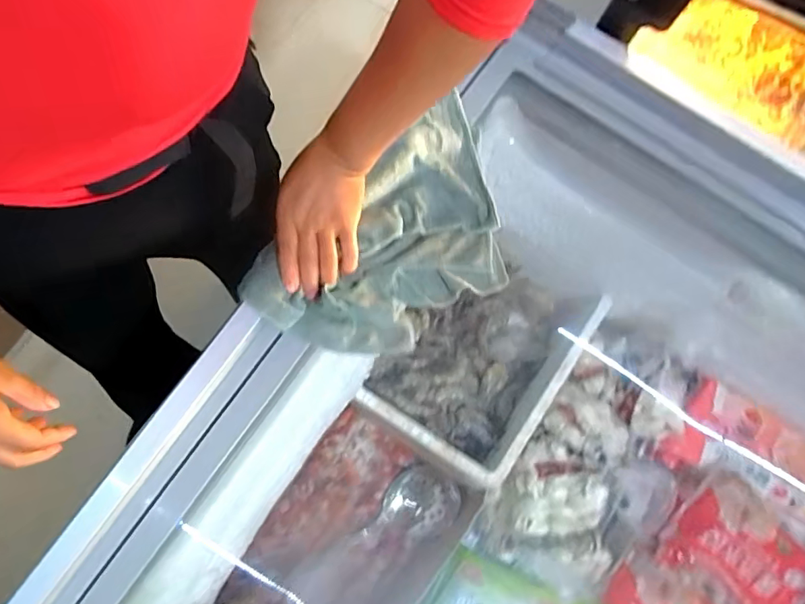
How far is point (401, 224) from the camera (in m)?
0.508
